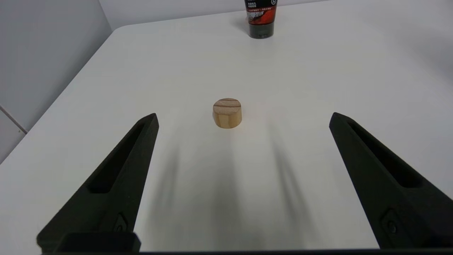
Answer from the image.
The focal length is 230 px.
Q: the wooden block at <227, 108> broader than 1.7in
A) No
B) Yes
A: A
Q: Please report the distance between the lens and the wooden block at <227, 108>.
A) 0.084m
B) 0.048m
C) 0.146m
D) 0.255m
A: D
